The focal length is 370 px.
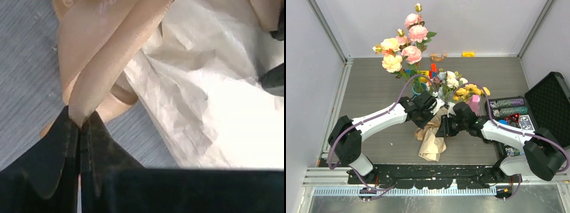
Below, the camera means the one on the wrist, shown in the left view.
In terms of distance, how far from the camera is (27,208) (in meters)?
0.040

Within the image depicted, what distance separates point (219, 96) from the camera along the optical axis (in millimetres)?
164

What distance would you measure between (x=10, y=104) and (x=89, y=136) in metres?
0.143

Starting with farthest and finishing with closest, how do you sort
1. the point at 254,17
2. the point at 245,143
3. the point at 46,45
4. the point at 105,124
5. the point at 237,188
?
1. the point at 105,124
2. the point at 46,45
3. the point at 245,143
4. the point at 254,17
5. the point at 237,188

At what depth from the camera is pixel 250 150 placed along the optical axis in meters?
0.187

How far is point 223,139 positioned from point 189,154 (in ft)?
0.097

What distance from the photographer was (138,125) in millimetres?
253

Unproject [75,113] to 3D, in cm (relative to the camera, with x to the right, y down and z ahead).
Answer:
(-2.2, 0.2, 12.1)

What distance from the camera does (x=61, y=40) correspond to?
180mm

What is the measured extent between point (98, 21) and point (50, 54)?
0.232 feet

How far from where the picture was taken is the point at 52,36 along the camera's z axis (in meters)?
0.212

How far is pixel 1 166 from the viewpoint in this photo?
0.259 m

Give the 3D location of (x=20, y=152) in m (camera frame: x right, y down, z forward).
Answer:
(-0.086, 0.033, 0.255)

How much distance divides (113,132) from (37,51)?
77 mm

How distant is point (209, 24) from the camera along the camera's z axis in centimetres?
15.1

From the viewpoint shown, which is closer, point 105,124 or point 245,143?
point 245,143

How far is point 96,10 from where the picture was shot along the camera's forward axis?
0.520 ft

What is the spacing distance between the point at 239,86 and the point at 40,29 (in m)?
0.117

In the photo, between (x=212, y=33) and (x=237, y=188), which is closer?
(x=237, y=188)

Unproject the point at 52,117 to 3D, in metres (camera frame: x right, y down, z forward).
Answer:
(-0.060, 0.008, 0.242)

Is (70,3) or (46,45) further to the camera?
(46,45)

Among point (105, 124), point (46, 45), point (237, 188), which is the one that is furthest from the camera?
point (105, 124)

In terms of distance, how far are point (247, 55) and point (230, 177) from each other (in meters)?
0.125
